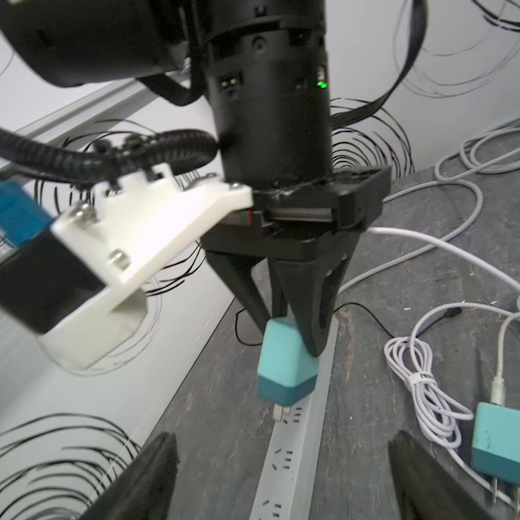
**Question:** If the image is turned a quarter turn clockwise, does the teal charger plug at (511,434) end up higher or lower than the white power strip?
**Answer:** Lower

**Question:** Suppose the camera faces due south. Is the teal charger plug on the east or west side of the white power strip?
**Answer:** West

